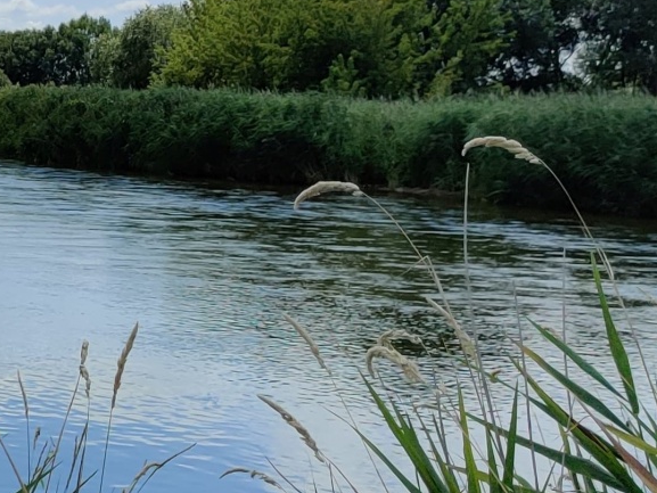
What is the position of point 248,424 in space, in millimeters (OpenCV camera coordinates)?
(-371, 827, 6075)

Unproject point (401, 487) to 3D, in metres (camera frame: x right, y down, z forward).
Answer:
(0.29, 0.97, 5.27)

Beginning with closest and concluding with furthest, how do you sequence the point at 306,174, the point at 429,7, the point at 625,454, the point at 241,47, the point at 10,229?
the point at 625,454
the point at 10,229
the point at 306,174
the point at 241,47
the point at 429,7

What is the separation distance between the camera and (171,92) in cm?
2807

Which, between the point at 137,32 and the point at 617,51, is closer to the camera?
the point at 617,51

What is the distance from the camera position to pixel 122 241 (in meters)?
13.8

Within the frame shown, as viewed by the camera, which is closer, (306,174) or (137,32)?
(306,174)

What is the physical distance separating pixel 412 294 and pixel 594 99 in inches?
439

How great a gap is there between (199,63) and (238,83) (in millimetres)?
2306

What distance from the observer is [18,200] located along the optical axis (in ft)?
60.4

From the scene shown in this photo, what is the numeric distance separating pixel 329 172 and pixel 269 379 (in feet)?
56.5

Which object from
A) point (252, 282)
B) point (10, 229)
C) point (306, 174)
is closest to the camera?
point (252, 282)

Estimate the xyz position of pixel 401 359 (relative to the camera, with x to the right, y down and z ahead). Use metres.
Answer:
(0.11, 0.17, 1.93)

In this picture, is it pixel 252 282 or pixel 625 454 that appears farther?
pixel 252 282

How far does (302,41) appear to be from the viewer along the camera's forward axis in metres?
34.2

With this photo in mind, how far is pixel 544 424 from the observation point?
19.5 feet

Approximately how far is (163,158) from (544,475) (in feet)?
72.8

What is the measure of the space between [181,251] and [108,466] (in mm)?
8023

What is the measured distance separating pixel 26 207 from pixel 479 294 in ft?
28.0

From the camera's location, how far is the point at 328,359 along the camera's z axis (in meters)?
8.02

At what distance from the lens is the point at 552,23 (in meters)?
44.4

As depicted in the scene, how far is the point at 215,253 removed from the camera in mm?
13069

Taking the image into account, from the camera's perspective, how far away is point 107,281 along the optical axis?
1076 centimetres
